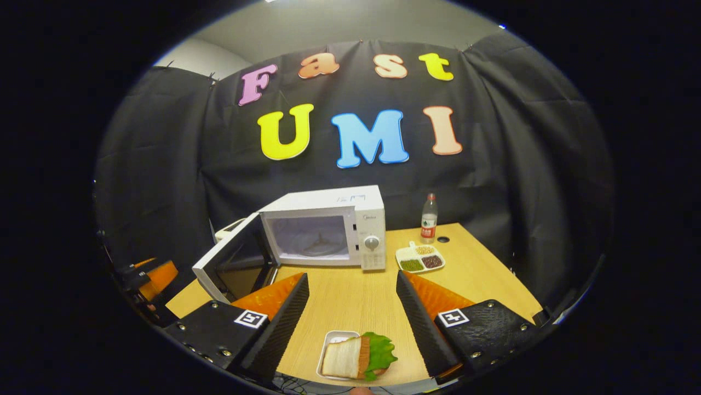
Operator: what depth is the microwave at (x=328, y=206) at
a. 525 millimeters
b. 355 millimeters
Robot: a
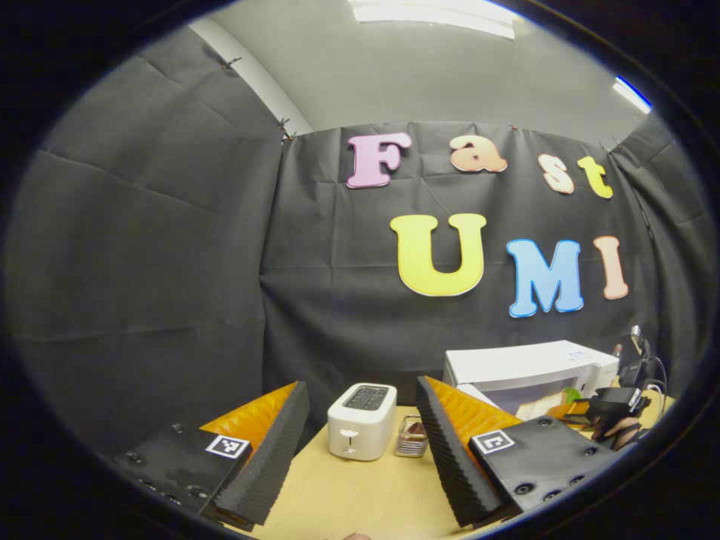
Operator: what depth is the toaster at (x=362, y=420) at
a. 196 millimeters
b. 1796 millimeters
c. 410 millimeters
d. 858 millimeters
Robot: c
